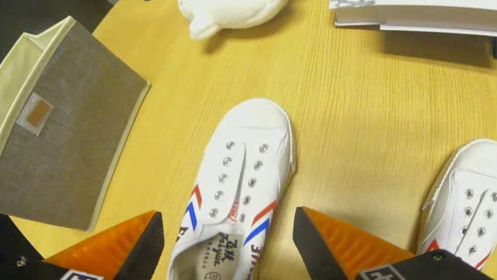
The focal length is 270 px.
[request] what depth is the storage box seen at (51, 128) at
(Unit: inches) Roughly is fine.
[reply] approx. 10 inches
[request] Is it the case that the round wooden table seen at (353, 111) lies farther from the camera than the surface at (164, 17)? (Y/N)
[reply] N
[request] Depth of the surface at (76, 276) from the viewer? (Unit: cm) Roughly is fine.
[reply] approx. 7 centimeters
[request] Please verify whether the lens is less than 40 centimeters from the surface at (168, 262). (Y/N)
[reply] Y
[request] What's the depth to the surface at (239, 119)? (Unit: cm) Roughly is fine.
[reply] approx. 25 centimeters
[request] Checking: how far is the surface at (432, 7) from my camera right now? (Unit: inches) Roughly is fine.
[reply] approx. 7 inches
